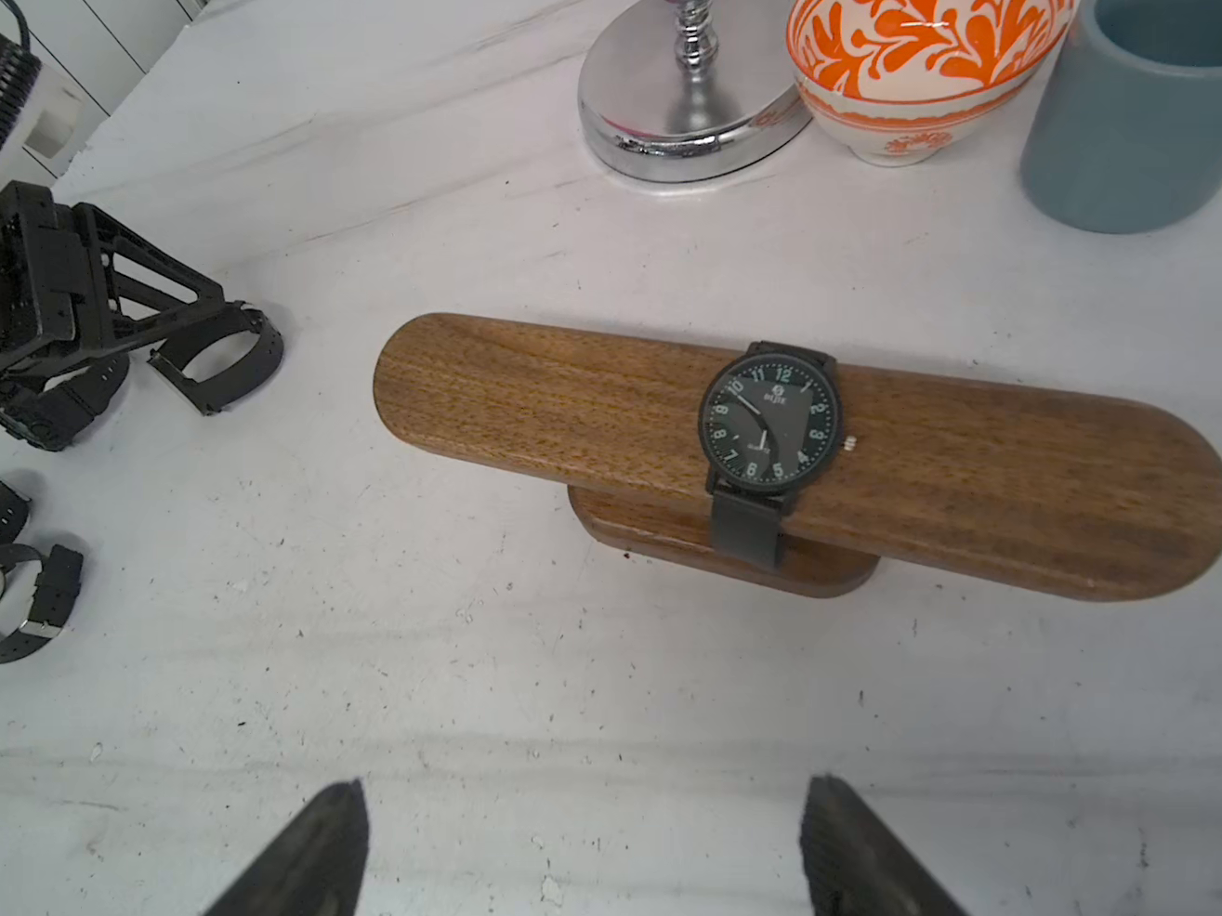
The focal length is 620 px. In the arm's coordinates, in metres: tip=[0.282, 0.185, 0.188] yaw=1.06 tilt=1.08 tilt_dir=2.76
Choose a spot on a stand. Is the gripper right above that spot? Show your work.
Stand: pixel (582, 406)
Going straight down, the gripper lands at: (691, 880)
Error right in the image: about -0.020 m
Error up in the image: about 0.141 m
Image right, in the arm's axes = (cos(yaw), sin(yaw)) = (cos(1.06), sin(1.06)) = (0.489, 0.872)
Image up, in the arm's axes = (-sin(yaw), cos(yaw)) = (-0.872, 0.489)
Move = error right * image right + error up * image up = -0.020 * (0.489, 0.872) + 0.141 * (-0.872, 0.489) = (-0.133, 0.052) m
Target = tip + move = (0.282, 0.185) + (-0.133, 0.052) = (0.149, 0.237) m
Distance to move = sqrt((-0.133)^2 + 0.052^2) = 0.143 m
Lined up (within 0.02 m)? 0.143 >= 0.02, so no
